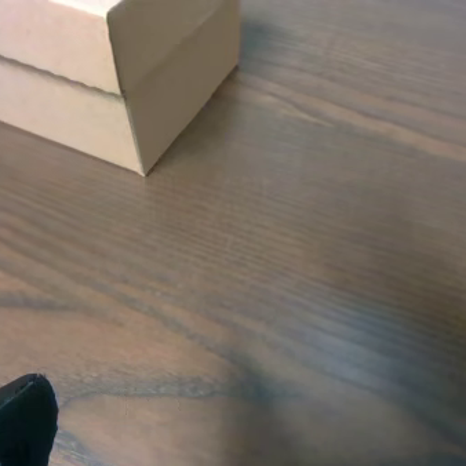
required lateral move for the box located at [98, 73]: left
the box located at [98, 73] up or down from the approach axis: up
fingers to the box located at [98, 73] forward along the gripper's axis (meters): 0.154
